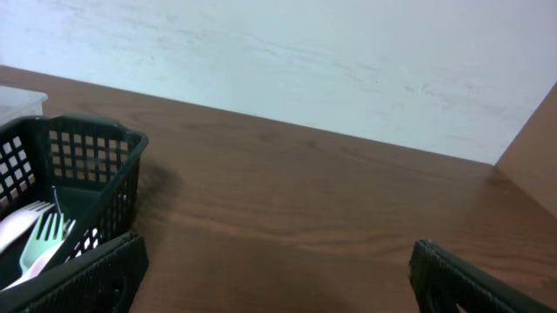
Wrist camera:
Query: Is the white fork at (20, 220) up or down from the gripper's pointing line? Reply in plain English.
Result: For pointing at the white fork at (20, 220), the required vertical shift in the gripper's frame is down.
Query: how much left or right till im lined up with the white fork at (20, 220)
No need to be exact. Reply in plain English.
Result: The TCP must translate sideways to align with the white fork at (20, 220), by 24 centimetres left.
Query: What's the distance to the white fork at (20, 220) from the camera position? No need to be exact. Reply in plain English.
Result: The white fork at (20, 220) appears at a camera distance of 27 centimetres.
